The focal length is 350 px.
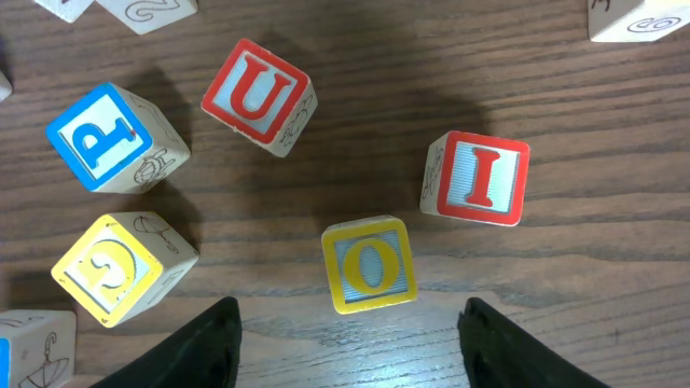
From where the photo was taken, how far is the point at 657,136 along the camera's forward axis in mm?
152

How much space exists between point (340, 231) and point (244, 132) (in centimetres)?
4.8

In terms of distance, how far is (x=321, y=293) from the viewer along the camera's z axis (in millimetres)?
152

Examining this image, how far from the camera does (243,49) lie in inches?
4.90

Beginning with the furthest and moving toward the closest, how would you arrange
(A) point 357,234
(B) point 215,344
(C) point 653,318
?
(C) point 653,318
(A) point 357,234
(B) point 215,344

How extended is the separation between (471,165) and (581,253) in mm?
74

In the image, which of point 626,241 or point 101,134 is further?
point 626,241

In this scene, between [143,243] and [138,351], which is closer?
[143,243]

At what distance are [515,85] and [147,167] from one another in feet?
0.515

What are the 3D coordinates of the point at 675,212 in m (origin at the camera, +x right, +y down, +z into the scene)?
(0.143, 0.008, 0.151)

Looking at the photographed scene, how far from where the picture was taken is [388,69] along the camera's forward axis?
154 mm

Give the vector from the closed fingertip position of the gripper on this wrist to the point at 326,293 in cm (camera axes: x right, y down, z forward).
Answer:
(-0.8, 0.9, 5.6)

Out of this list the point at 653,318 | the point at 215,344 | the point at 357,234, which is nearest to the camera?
the point at 215,344

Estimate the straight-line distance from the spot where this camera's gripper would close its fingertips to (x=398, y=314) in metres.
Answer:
0.063

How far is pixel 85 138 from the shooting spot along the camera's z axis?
124 millimetres

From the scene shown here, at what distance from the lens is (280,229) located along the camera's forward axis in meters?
0.153

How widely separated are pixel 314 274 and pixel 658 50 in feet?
0.590

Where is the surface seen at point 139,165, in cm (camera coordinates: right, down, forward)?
(-7.7, -1.1, 12.8)

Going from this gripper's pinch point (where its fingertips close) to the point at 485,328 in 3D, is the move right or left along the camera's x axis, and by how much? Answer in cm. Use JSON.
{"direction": "right", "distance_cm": 3.1}

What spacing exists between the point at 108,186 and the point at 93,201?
0.120 ft

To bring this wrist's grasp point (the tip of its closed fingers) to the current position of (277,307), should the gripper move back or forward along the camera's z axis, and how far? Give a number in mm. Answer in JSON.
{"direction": "forward", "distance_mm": 56}

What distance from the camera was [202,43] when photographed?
15.5cm

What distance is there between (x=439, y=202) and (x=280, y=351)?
0.094m

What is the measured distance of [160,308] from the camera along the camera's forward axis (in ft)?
0.498

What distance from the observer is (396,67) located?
15.4 cm

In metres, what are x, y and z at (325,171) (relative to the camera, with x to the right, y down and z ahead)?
(-0.010, -0.010, 0.153)

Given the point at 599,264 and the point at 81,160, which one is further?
the point at 599,264
